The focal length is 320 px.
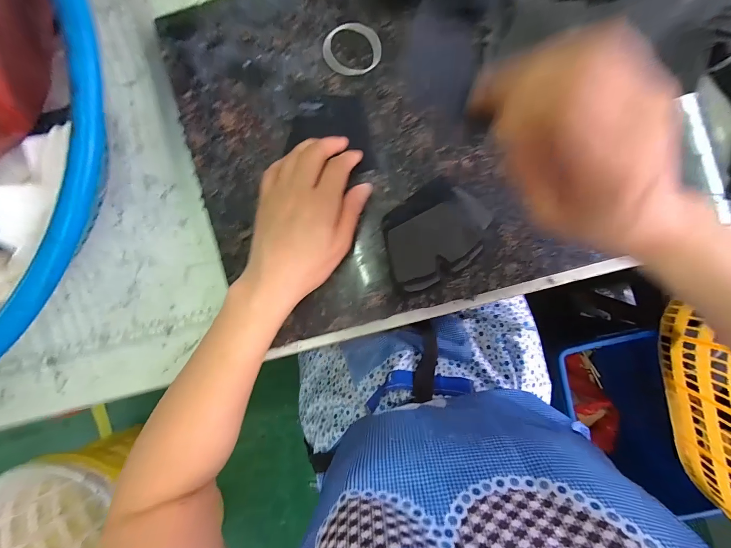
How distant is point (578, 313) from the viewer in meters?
1.07

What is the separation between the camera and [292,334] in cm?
32.3

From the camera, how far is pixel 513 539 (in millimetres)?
182

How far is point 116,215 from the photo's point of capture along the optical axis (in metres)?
0.35

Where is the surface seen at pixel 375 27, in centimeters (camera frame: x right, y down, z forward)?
(0.9, -23.9, 30.7)

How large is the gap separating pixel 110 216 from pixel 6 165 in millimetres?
96

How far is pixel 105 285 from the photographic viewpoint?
0.36m

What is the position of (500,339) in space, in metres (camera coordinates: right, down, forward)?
(0.163, 0.079, 0.380)

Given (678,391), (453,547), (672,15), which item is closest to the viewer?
(453,547)

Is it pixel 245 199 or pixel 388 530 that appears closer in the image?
pixel 388 530

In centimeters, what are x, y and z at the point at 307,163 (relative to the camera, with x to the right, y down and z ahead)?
(-4.9, -9.4, 26.8)

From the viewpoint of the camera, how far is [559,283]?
33.4cm

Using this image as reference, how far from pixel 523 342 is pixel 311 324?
248 millimetres

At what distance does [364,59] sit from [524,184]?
222 millimetres

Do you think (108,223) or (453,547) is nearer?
(453,547)

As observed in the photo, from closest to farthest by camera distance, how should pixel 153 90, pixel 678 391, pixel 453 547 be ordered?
pixel 453 547
pixel 153 90
pixel 678 391

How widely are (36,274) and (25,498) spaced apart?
3.979ft

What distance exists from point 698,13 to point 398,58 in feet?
0.84

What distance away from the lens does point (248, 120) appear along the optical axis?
32.2cm

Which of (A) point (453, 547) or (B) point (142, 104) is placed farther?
(B) point (142, 104)

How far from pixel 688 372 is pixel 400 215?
0.61 metres

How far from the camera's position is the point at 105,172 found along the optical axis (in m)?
0.34

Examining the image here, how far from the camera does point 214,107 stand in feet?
1.05
